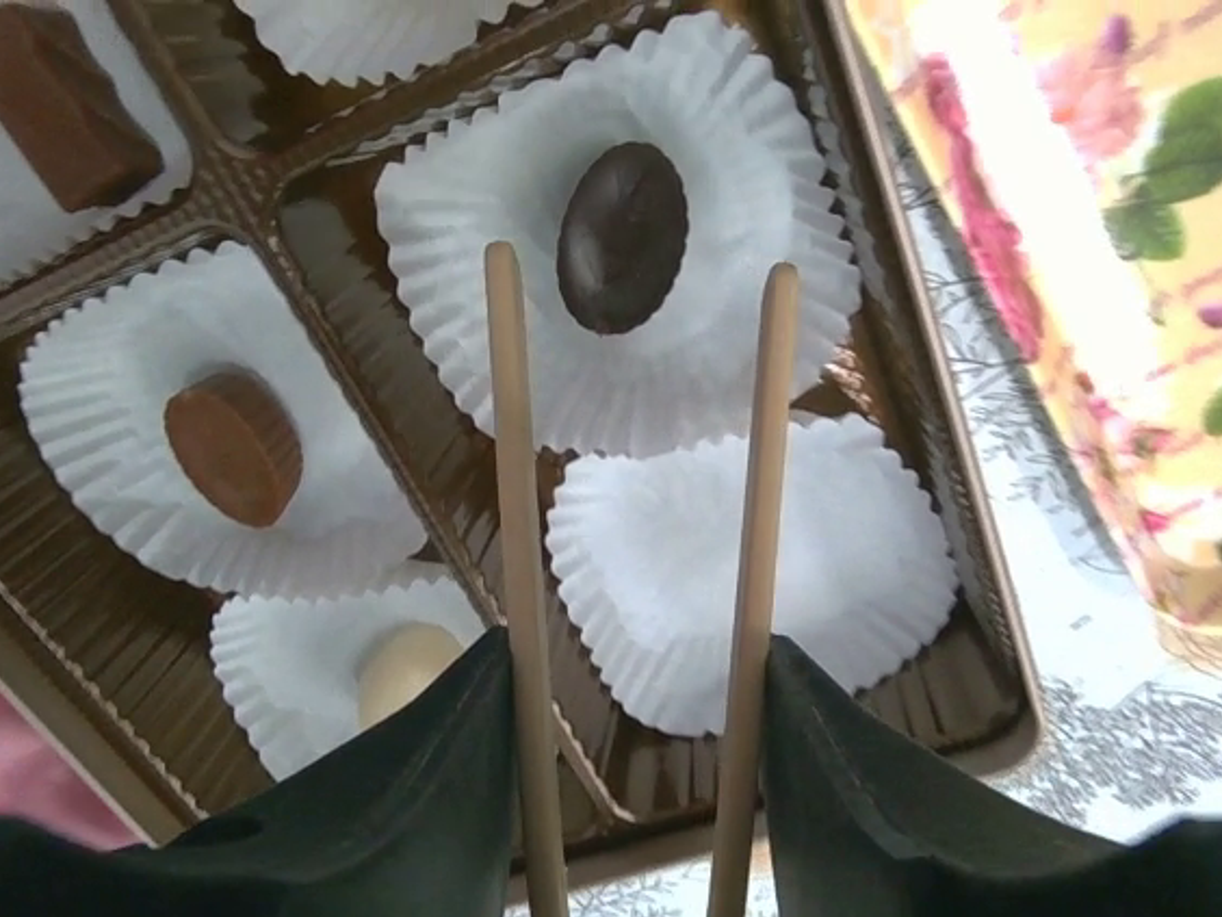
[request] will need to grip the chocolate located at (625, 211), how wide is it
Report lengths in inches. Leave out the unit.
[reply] 0.9
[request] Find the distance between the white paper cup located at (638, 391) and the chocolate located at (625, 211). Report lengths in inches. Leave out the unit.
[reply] 1.6
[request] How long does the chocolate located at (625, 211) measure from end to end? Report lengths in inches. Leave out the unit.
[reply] 1.4
